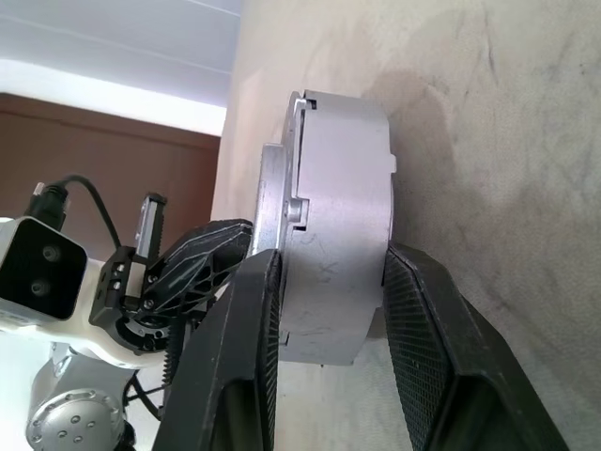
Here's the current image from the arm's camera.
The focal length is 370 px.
The spot at (504,270) is at a depth of 2.9 in.
The range from the camera to the housing located at (343,236) is 3.5 in.
The spot at (574,290) is at a depth of 2.5 in.
The depth of the spot at (469,104) is 3.5 in.
From the lens, the spot at (232,231) is about 5.5 in away.
The distance from the camera to the spot at (423,253) is 3.2 in.
